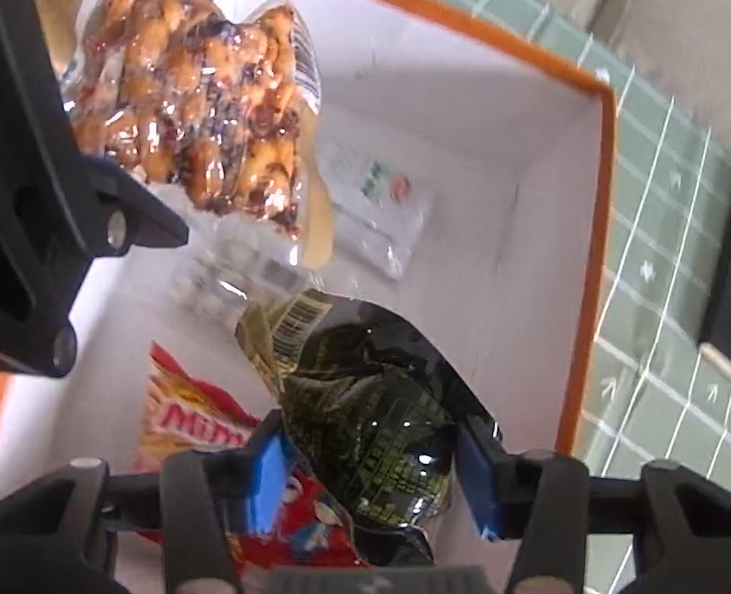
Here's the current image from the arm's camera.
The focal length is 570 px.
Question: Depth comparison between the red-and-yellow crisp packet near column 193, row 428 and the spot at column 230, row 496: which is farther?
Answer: red-and-yellow crisp packet near column 193, row 428

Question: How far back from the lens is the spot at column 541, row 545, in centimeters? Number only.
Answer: 6.7

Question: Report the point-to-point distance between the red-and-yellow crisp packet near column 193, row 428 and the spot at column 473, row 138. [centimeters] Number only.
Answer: 23.9

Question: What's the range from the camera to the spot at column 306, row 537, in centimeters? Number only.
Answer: 26.1

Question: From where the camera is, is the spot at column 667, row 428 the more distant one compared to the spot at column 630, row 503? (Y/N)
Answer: Y

